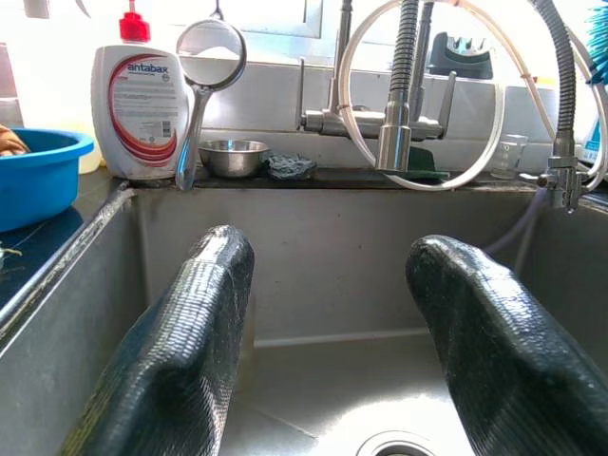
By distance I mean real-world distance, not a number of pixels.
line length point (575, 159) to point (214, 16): 16.2 inches
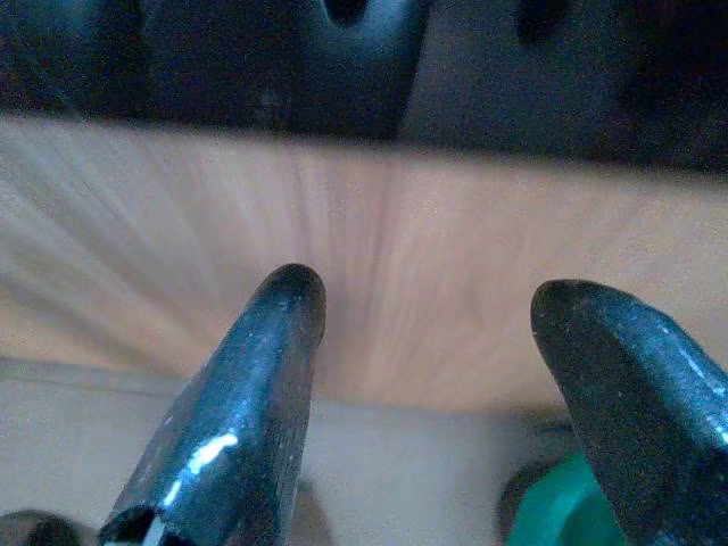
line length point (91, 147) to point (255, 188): 2.5 inches
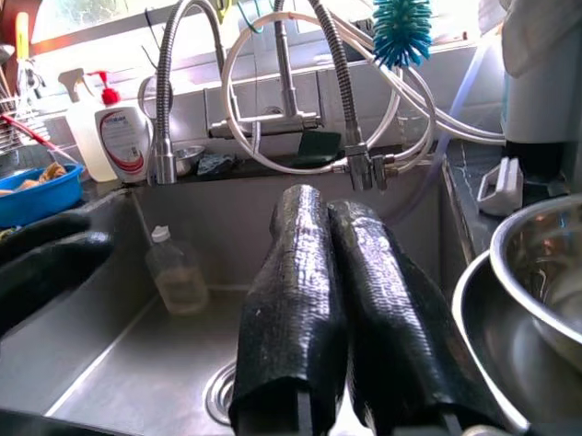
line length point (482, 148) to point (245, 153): 14.1 inches
